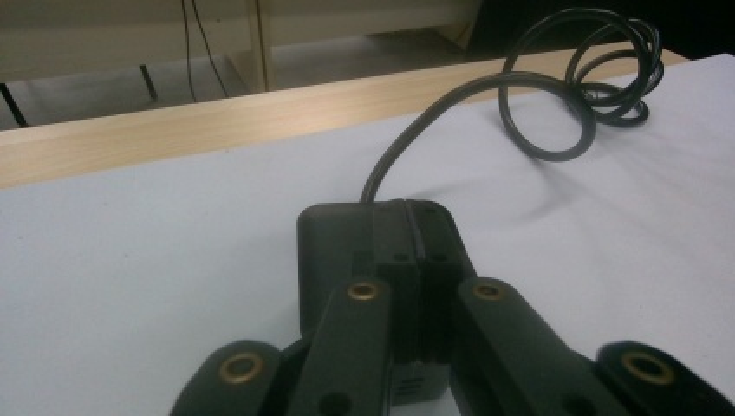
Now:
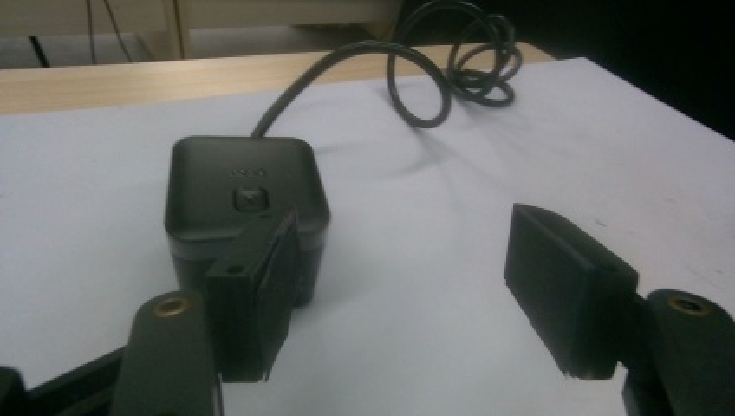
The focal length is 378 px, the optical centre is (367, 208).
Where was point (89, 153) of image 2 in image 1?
[200, 204]
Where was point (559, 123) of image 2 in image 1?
[711, 143]
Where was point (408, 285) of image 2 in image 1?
hidden
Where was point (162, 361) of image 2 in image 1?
on the gripper
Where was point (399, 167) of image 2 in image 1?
[524, 210]
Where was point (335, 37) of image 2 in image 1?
[408, 42]
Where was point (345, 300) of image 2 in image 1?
hidden
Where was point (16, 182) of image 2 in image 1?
[138, 239]
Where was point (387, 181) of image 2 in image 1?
[512, 228]
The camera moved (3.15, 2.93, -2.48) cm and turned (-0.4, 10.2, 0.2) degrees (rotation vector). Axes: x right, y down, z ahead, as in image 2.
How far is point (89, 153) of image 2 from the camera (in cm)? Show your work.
Match in image 1: (200, 204)
Lens distortion: small
Without the rotation = (200, 204) rotated by (0.4, -10.2, -0.2) degrees = (112, 202)
Disparity in y = 202 − 153 = 49 px
Pixels from centre = 202 − 208 = -6 px
Depth = (focal length × move down − pixels from centre × move ahead) / disparity = (378 × 2.93 − (-6) × (-2.48)) / 49 = (1107.54 − 14.88) / 49 = 1092.66 / 49 = 22.3 cm
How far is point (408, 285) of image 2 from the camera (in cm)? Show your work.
Match in image 1: hidden, so can't triangulate
Estimated depth ≈ 20.4 cm
